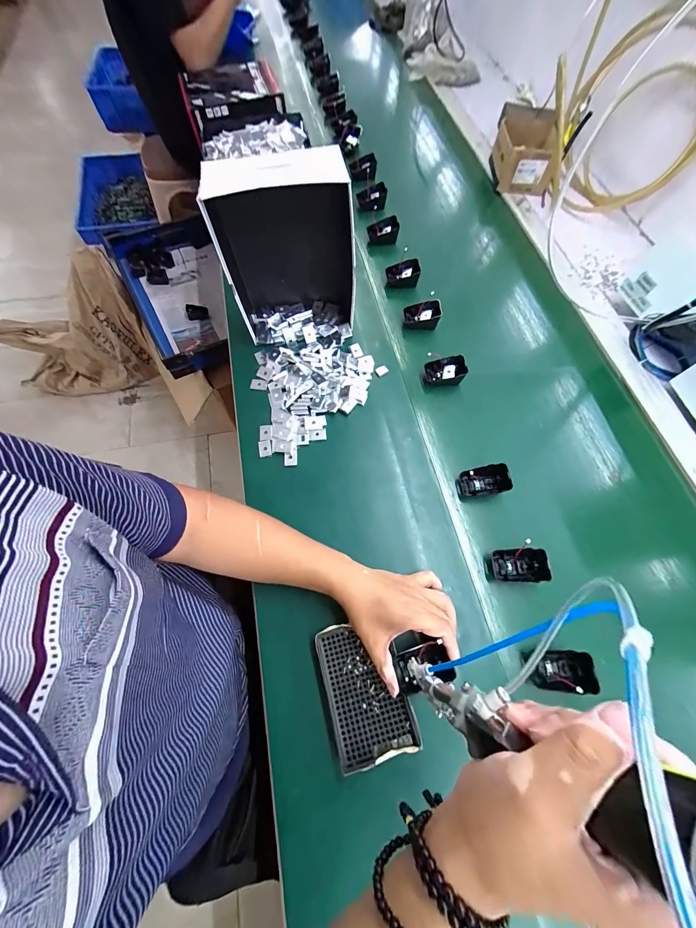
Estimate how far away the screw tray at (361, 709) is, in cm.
38.9
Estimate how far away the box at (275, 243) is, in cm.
52.4
